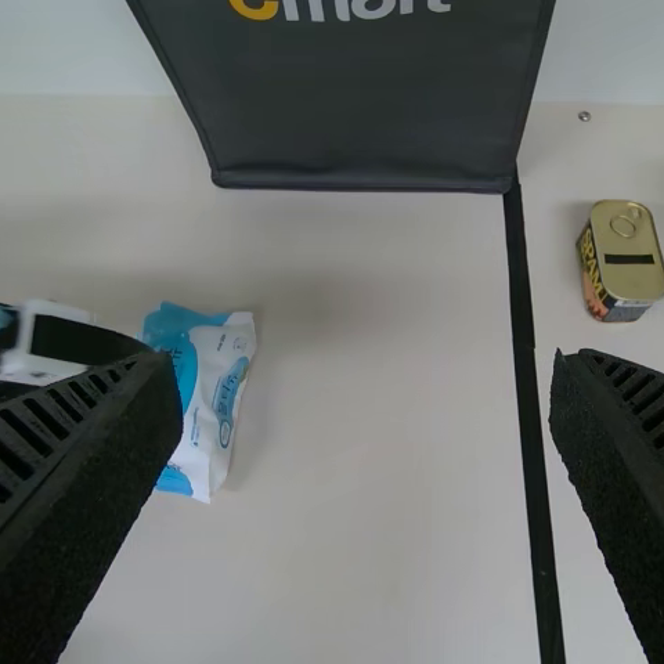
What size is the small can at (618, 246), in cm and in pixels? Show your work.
Physical span ~ 10.9 cm
Endpoints: (611, 201), (631, 319)
Span in the image = sqrt((631 - 611)**2 + (319 - 201)**2) = 120 px
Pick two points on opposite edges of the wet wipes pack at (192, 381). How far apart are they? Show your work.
Physical span ~ 14.0 cm
Endpoints: (178, 492), (202, 314)
Span in the image = sqrt((202 - 178)**2 + (492 - 314)**2) = 180 px
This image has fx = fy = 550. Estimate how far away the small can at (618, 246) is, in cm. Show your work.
Depth = focal length * physical span / span in the image = 550 * 10.9 / 120 = 50.0 cm
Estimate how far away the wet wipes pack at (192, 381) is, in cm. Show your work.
Depth = focal length * physical span / span in the image = 550 * 14.0 / 180 = 42.8 cm
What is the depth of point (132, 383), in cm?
9.8
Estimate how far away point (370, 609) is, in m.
0.38
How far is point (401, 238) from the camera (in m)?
0.52
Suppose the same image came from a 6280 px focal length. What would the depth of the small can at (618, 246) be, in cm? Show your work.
Depth = focal length * physical span / span in the image = 6280 * 10.9 / 120 = 570.4 cm
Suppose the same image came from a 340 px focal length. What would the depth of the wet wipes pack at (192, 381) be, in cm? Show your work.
Depth = focal length * physical span / span in the image = 340 * 14.0 / 180 = 26.4 cm
